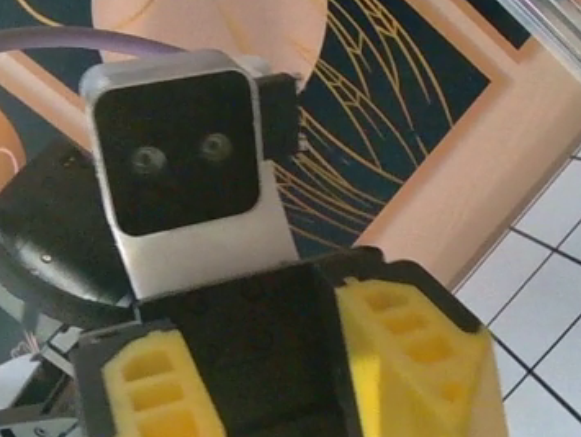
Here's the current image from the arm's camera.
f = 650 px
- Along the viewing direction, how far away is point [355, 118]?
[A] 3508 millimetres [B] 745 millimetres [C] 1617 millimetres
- B
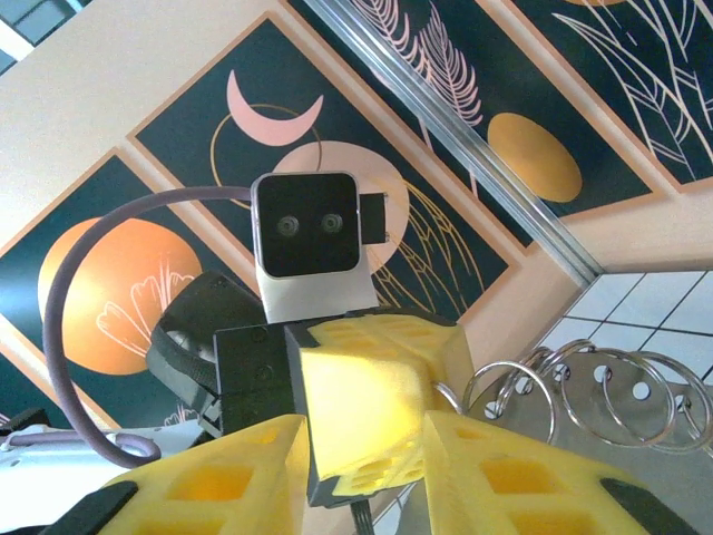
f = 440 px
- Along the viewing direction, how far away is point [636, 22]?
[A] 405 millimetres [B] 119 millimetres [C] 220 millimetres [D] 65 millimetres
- A
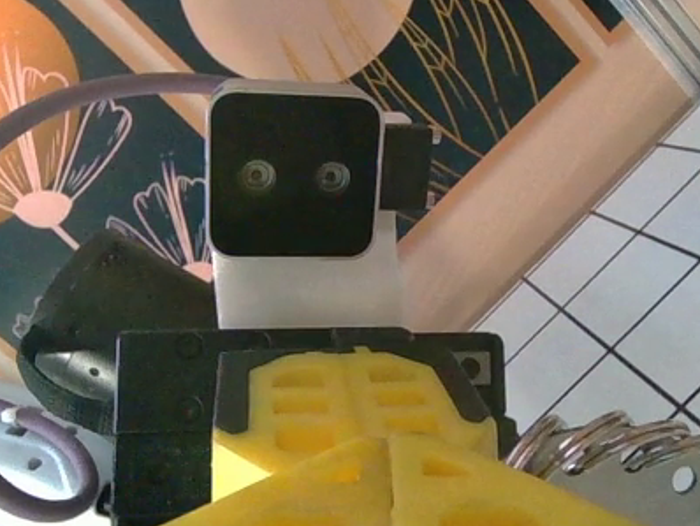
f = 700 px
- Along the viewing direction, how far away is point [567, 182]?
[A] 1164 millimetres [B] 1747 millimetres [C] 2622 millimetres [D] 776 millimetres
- D
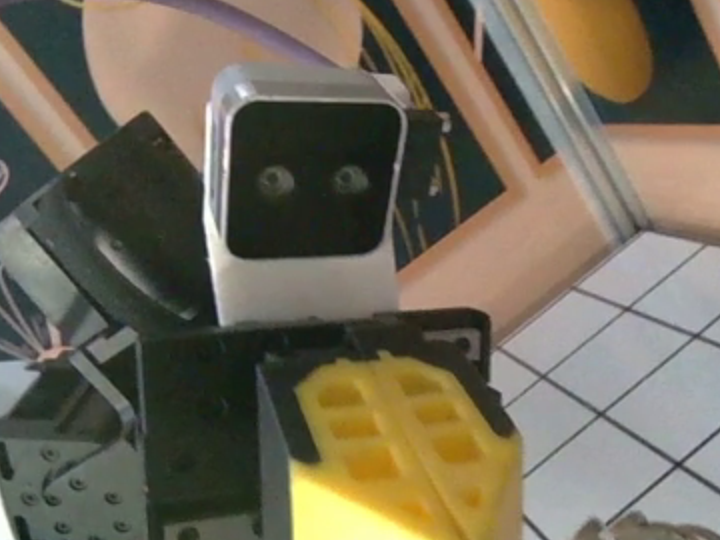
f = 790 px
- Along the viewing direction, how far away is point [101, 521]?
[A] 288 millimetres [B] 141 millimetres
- A
